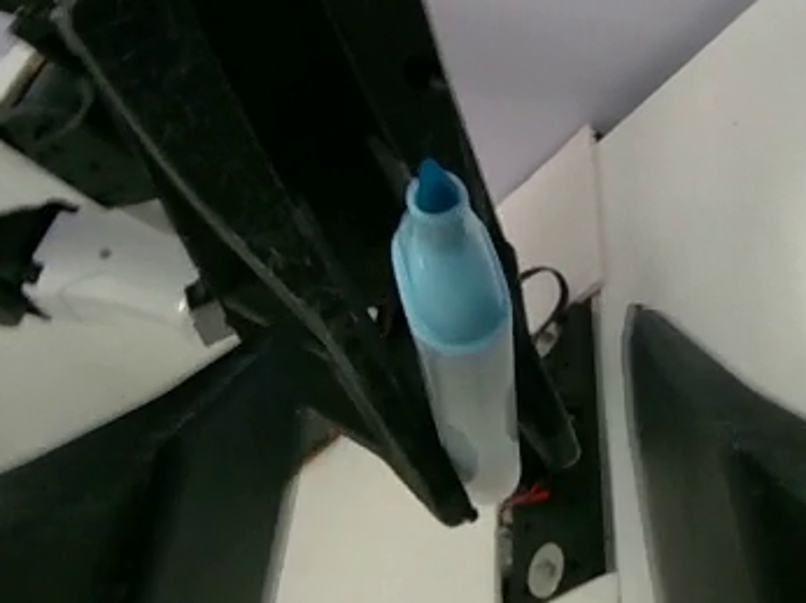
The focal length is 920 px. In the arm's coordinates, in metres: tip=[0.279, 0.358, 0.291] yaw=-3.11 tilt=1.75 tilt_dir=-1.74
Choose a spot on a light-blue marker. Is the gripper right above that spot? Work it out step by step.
Light-blue marker: pixel (450, 275)
Going straight down, the gripper lands at: (505, 355)
Error right in the picture ≈ 0.015 m, after correcting for the viewing angle (in raw pixels, the point is left of the landing spot)
Error up in the picture ≈ -0.011 m, after correcting for the viewing angle (in raw pixels, the point is above the landing spot)
Picture right, in the arm's axes = (cos(yaw), sin(yaw)) = (cos(-3.11), sin(-3.11)) = (-1.000, -0.032)
Picture up, in the arm's axes = (-sin(yaw), cos(yaw)) = (0.032, -1.000)
Move = error right · picture right + error up · picture up = 0.015 · (-1.000, -0.032) + (-0.011) · (0.032, -1.000) = (-0.015, 0.011) m
New position = tip + move = (0.279, 0.358) + (-0.015, 0.011) = (0.264, 0.369) m
Distance to move = √((-0.015)² + 0.011²) = 0.019 m
Lined up (within 0.02 m)? 0.019 < 0.02, so yes
